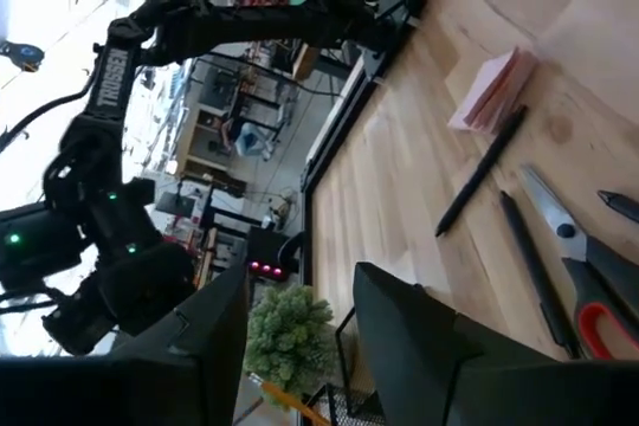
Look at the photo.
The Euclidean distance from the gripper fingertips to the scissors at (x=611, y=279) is 224 mm.
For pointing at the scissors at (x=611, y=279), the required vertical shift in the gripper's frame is down.
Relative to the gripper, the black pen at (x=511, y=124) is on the right.
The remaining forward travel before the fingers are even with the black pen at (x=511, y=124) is 250 mm.
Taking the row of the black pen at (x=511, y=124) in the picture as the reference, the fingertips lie below it.
